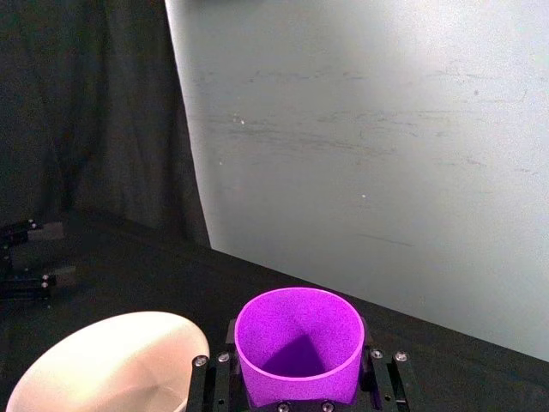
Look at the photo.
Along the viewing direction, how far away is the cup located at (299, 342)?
Roughly 16.4 centimetres from the viewpoint.
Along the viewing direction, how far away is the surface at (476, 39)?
Roughly 53.0 centimetres from the viewpoint.
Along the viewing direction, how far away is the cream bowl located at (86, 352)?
Roughly 28.3 centimetres from the viewpoint.
